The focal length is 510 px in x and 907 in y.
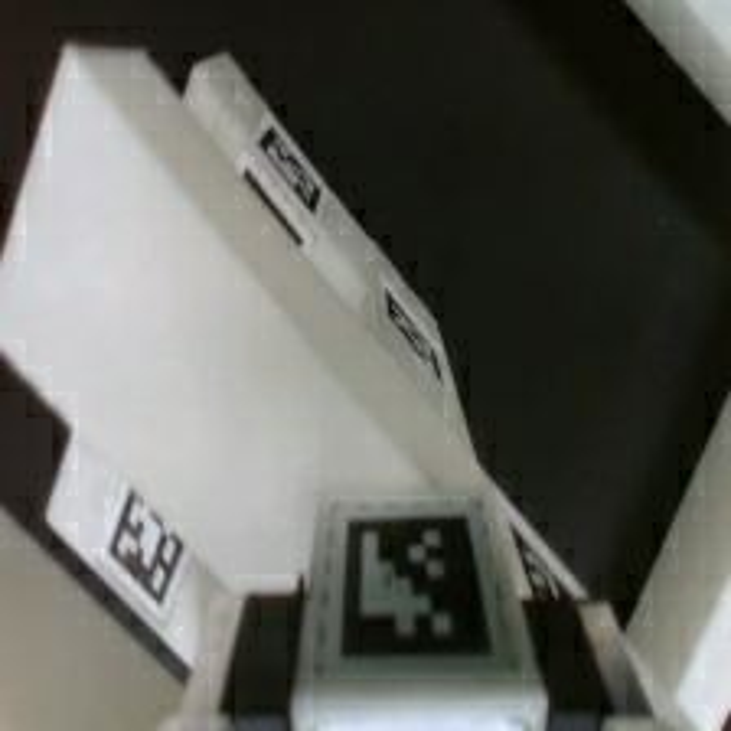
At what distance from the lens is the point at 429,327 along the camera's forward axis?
184 mm

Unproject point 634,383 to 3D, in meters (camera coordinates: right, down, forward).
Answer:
(0.103, 0.005, 0.202)

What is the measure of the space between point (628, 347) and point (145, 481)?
6.95 inches

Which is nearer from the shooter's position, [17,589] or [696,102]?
[17,589]

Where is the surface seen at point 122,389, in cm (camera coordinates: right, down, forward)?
(-4.2, 0.3, 8.8)

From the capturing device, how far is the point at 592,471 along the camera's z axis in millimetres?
209

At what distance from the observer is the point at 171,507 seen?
0.092m

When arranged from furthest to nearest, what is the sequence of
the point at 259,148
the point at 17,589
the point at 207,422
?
the point at 259,148 → the point at 17,589 → the point at 207,422

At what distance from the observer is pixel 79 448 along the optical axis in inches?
6.48

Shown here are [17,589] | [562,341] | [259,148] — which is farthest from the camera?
[562,341]

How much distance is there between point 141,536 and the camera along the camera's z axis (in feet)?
0.557

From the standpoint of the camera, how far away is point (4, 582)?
0.362 ft

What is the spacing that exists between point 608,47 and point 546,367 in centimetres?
6.7

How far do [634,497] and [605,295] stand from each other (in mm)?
51

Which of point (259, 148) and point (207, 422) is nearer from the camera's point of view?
point (207, 422)

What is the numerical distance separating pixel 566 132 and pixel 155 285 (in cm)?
14.8

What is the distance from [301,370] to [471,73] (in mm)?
116

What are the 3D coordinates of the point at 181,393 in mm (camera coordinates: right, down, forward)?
(-33, 3, 89)

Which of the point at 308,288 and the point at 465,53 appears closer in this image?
the point at 308,288

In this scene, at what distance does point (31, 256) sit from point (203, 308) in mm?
28

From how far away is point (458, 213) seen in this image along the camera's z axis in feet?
0.619

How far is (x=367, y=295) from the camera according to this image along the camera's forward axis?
161mm

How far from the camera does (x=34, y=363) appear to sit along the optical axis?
0.087 meters
